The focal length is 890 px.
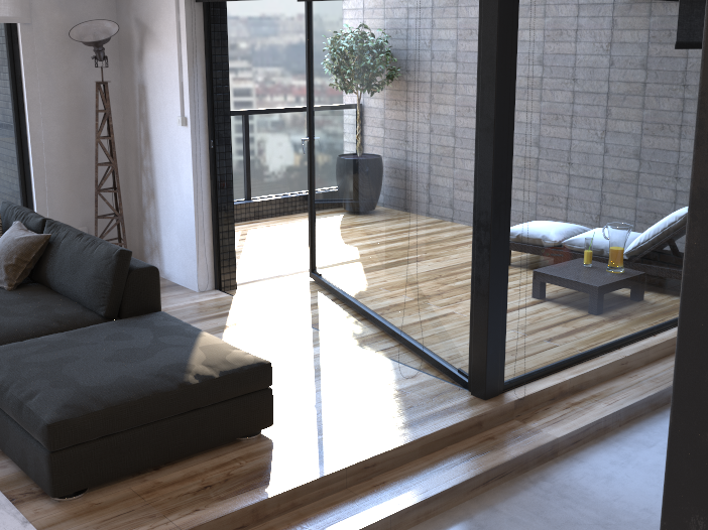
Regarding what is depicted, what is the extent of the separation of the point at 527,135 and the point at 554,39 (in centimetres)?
48

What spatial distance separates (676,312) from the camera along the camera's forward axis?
5475mm

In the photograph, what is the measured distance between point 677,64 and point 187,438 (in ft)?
11.0

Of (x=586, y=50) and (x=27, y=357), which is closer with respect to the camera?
(x=27, y=357)

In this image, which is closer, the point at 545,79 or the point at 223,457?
the point at 223,457

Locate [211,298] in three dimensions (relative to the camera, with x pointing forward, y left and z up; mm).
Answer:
(6097, 958, -227)

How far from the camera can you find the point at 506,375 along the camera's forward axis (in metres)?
4.50

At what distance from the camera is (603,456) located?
421cm

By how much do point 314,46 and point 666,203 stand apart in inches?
102

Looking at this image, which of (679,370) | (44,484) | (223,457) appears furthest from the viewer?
(223,457)

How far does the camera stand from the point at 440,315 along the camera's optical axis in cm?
478

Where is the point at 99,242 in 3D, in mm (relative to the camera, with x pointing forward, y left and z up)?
(4724, 1317, 118)

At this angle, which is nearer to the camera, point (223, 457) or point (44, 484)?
point (44, 484)

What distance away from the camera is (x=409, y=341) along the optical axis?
5139 mm

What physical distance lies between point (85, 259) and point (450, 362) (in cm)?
197

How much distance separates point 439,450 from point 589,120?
1853 millimetres

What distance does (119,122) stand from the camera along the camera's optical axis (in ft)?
22.0

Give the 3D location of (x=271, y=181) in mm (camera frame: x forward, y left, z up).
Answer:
(8995, 817, 832)

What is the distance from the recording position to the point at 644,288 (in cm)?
519

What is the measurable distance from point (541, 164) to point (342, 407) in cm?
153

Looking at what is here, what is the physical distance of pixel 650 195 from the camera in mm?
5031

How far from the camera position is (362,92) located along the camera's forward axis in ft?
17.9

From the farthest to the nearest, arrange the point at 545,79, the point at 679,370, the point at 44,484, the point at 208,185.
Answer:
1. the point at 208,185
2. the point at 545,79
3. the point at 44,484
4. the point at 679,370
